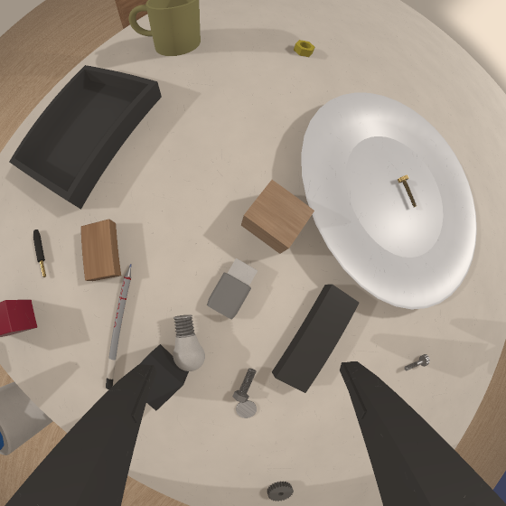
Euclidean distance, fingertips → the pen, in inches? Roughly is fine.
6 inches.
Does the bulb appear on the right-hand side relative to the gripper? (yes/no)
No.
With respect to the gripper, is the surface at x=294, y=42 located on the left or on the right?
Right.
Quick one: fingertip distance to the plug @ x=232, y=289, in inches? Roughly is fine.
4 inches.
